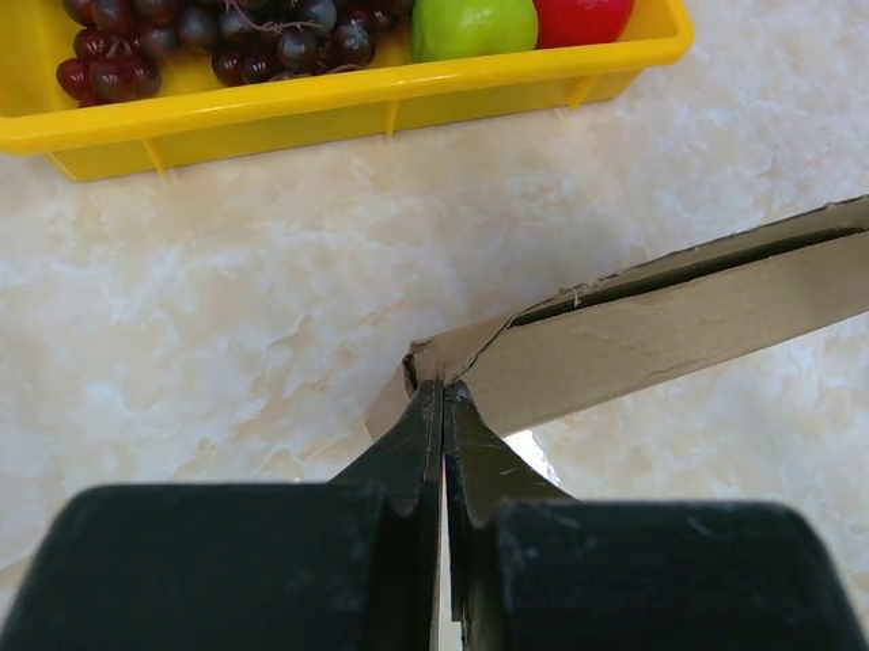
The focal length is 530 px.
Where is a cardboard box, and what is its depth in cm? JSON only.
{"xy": [716, 301], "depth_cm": 17.8}
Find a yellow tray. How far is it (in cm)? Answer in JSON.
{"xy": [200, 121], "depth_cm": 23.7}
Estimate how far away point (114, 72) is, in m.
0.262
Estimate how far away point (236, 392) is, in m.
0.266
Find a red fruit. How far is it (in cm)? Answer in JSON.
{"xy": [572, 23], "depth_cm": 30.6}
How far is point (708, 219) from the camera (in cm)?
35.7
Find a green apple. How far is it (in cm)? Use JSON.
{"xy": [451, 27], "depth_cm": 27.9}
